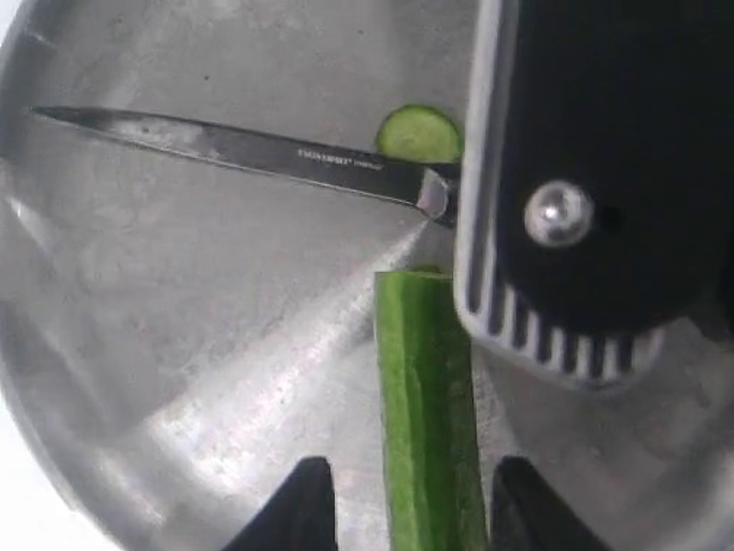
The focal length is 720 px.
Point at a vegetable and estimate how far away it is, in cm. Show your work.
Location: (417, 132)
Edges: (419, 105), (419, 161)
Span in pixels = 161 - 105 = 56 px
Real span ~ 1.7 cm
Distance = focal length * real span / span in pixels = 720 * 1.7 / 56 = 21.9 cm
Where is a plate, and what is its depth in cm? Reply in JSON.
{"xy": [174, 307], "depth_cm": 22.2}
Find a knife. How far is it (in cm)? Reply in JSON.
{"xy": [427, 189], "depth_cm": 21.5}
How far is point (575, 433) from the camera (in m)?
0.220
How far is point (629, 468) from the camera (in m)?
0.220
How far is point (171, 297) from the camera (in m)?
0.222
